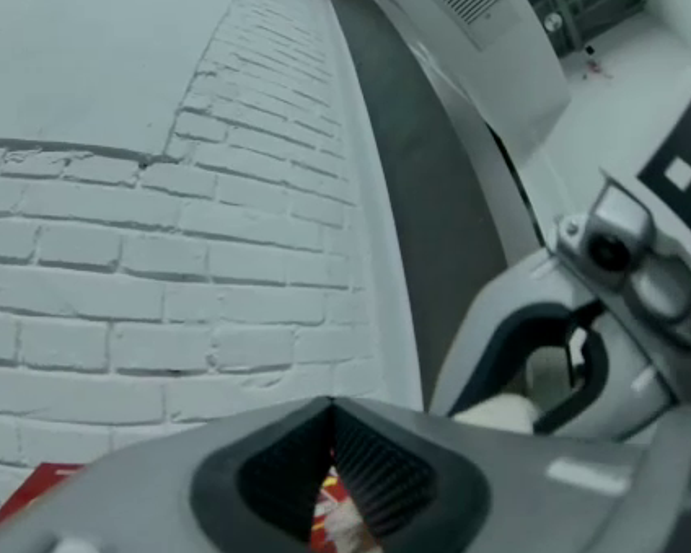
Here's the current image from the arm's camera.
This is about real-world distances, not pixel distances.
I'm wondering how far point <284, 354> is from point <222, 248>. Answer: Around 18.3 cm.
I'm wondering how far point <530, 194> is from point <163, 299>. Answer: Around 305.1 cm.
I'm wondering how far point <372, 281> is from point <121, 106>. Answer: Around 56.7 cm.
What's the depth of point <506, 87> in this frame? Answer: 175.3 cm or so.
